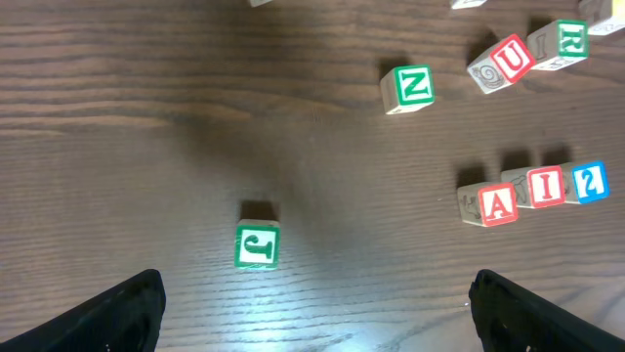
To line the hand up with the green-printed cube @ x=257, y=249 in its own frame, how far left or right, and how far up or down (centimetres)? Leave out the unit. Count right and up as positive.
(-3.9, -6.7)
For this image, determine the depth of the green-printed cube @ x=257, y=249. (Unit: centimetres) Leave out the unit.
21.6
